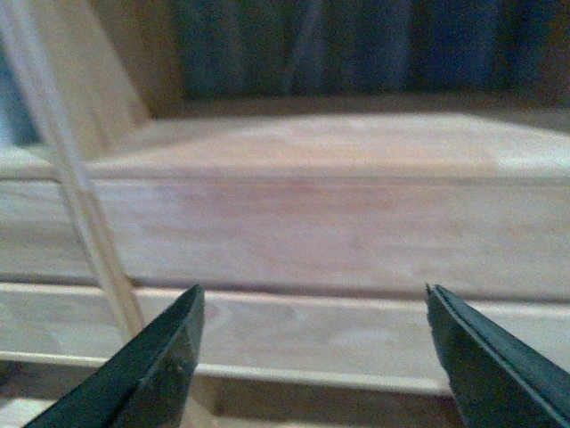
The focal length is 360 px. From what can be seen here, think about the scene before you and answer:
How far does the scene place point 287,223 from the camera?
1.216 feet

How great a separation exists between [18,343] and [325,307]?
48.5cm

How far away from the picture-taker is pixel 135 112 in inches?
18.25

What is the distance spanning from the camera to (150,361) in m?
0.069

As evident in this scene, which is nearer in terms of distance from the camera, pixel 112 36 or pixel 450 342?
pixel 450 342

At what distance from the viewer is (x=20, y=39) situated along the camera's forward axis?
12.08 inches

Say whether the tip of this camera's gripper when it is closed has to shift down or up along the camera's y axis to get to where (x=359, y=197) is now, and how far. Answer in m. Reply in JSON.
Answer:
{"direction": "up", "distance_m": 0.042}

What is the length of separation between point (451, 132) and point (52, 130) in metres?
0.424

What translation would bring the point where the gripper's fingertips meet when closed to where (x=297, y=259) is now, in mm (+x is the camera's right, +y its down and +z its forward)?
(6, 24, 295)

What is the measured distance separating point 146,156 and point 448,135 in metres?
0.331

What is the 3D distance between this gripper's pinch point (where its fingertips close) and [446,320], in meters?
0.035

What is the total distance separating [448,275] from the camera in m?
0.384

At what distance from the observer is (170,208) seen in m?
0.378

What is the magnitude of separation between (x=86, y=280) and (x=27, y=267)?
76mm

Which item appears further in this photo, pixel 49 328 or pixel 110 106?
pixel 49 328

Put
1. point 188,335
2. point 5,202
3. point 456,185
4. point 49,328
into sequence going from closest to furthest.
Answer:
point 188,335 < point 456,185 < point 5,202 < point 49,328

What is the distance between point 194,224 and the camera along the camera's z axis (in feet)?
1.265

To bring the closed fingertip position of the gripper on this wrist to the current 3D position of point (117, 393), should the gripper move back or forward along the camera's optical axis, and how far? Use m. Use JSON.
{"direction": "back", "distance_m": 0.039}

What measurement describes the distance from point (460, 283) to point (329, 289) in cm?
14.3

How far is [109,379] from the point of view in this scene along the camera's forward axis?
0.064 metres

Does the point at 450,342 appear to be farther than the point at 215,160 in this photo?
No

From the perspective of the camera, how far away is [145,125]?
0.485 metres

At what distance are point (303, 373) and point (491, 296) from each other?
0.267 meters

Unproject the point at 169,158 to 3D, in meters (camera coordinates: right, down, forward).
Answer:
(-0.121, -0.063, 0.372)

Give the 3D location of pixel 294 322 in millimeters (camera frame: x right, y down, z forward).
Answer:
(12, 133, 451)

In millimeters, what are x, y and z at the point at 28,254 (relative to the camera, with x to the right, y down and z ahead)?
(-322, 46, 441)

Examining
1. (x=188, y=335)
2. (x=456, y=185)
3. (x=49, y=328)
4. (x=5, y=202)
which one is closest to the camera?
(x=188, y=335)
